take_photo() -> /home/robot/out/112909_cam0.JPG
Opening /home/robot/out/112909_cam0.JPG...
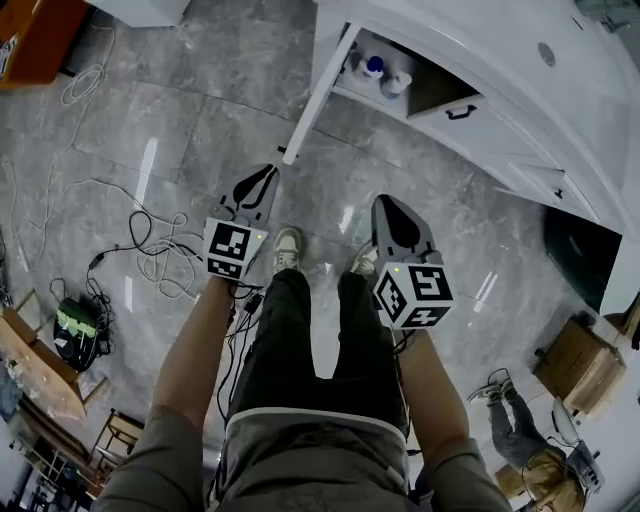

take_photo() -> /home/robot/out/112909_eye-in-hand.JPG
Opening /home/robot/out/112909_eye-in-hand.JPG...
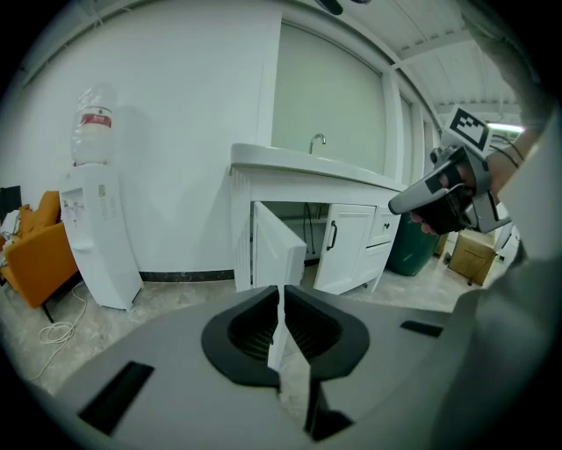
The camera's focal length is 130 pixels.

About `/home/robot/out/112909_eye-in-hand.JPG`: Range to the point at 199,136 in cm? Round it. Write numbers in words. sixty-two centimetres
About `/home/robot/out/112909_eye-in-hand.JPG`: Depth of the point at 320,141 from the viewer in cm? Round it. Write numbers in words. one hundred one centimetres
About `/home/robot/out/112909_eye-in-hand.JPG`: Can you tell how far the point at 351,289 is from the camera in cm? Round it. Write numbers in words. ninety-one centimetres
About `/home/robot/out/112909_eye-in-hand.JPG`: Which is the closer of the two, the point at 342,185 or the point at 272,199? the point at 272,199
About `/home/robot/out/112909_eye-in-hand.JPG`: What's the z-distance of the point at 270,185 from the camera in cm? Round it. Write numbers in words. thirty-seven centimetres
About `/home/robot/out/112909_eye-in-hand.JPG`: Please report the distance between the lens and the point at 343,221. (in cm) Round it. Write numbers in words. fifty-one centimetres
